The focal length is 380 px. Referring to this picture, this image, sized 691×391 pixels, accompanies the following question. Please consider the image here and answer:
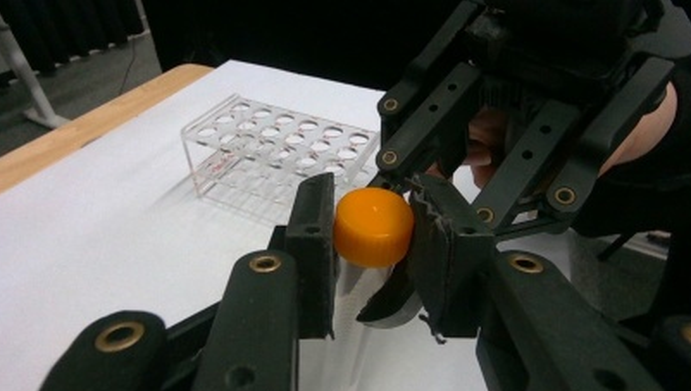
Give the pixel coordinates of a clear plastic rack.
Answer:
(274, 155)

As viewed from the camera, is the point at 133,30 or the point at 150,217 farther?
the point at 133,30

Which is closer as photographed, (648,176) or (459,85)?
(459,85)

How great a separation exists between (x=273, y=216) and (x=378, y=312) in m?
0.23

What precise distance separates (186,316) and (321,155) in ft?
0.50

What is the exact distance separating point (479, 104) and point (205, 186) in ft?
0.91

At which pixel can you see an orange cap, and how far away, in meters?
(373,226), 0.088 meters

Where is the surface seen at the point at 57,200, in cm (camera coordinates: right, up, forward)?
(-27.1, -0.5, 34.4)

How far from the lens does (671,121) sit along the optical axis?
19.3 centimetres

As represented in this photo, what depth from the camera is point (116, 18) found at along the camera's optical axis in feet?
7.09

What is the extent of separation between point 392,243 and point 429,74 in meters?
0.08

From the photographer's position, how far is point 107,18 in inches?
83.41

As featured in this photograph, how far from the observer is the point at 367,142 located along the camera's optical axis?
312 mm

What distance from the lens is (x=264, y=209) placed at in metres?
0.34

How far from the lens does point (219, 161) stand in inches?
13.69

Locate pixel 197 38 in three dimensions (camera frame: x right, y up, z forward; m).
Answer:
(-0.562, 0.595, 1.399)

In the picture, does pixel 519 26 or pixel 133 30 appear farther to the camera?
pixel 133 30

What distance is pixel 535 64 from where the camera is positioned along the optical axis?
0.418 feet

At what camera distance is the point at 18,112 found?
1631mm
